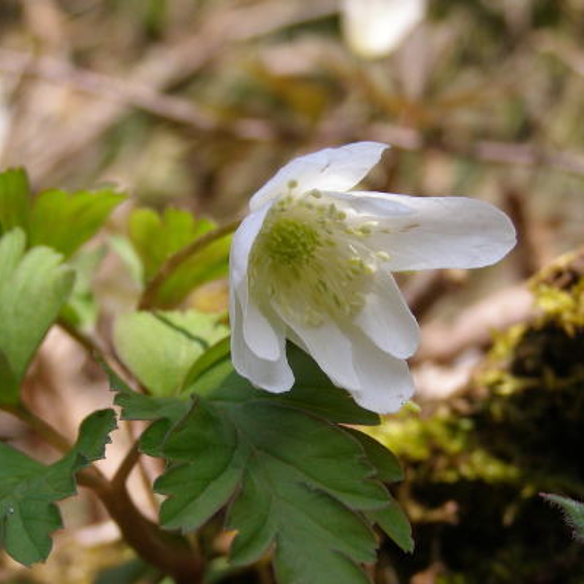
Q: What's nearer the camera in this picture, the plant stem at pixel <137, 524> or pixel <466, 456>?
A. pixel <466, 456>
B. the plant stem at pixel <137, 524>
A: B
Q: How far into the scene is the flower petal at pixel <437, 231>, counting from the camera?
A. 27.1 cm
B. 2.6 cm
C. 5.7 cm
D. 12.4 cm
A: D
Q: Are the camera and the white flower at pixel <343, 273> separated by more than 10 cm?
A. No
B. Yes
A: B
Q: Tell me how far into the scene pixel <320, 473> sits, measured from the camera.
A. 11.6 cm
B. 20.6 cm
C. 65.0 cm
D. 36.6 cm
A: A
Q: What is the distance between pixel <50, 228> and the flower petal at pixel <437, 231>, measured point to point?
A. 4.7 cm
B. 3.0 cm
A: A
